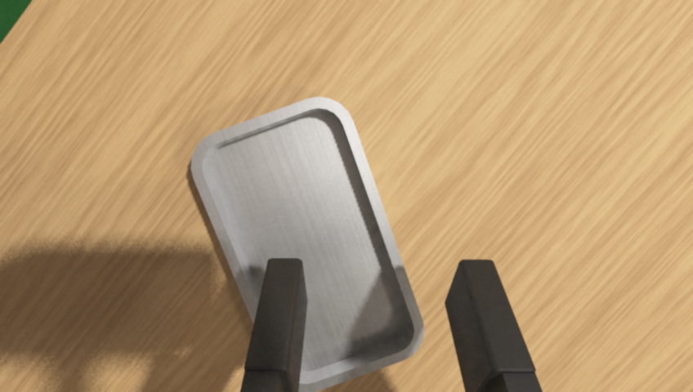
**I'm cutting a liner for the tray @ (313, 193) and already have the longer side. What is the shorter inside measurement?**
around 5 cm

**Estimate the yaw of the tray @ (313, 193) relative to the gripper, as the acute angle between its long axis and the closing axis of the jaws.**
around 70 deg

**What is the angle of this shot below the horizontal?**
around 83 deg

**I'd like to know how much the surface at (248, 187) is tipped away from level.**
around 0 deg

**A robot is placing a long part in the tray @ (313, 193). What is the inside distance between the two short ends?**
around 10 cm

